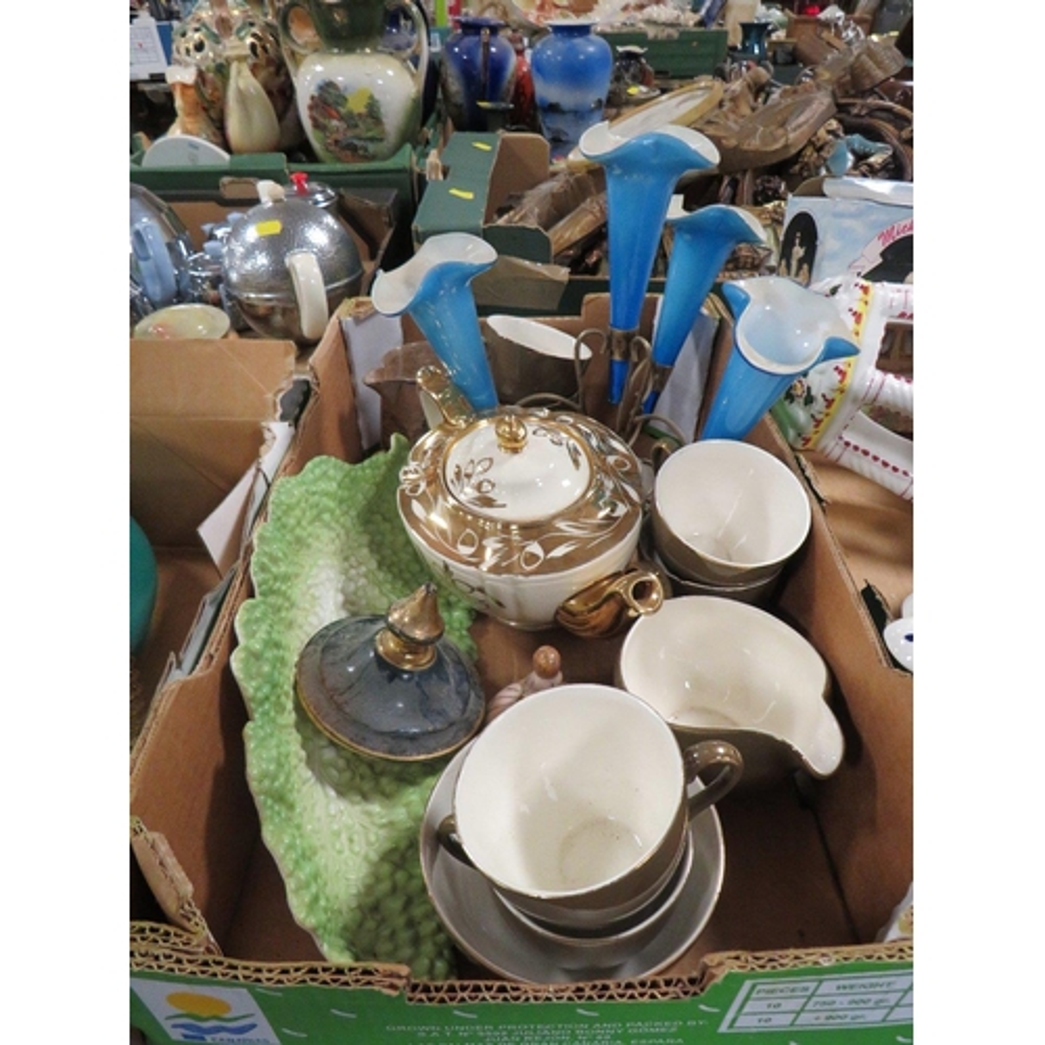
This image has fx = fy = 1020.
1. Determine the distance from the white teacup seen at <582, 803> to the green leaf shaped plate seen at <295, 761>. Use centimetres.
14.7
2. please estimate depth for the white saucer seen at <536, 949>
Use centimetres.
47.5
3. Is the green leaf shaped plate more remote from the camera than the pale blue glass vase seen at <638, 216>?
No
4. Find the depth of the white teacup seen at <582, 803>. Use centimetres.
52.6
